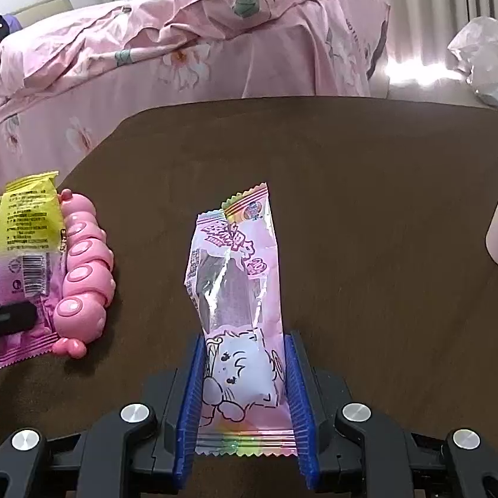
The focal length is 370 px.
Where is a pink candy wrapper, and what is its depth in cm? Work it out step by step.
Position in the image: (231, 281)
Edges: (201, 326), (281, 319)
Size in the image = sqrt((281 - 201)^2 + (326 - 319)^2) = 80 px
Real size ≈ 2.8 cm
Distance = focal length * real size / size in the image = 370 * 2.8 / 80 = 12.9 cm
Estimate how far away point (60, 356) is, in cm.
18.7
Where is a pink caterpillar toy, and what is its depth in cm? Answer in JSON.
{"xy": [77, 319], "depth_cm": 18.0}
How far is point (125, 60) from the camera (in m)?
0.525
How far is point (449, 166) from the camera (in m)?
0.269
